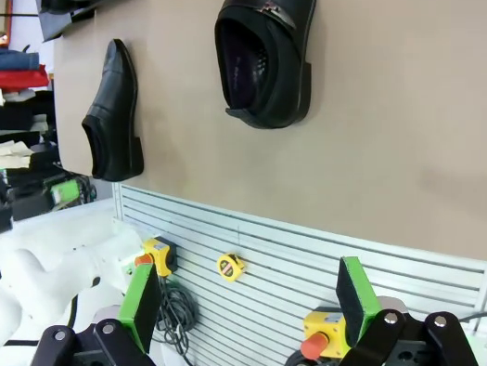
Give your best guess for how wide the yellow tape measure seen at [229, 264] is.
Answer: Roughly 0.062 m
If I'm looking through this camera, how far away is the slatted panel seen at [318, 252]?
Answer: Roughly 0.577 m
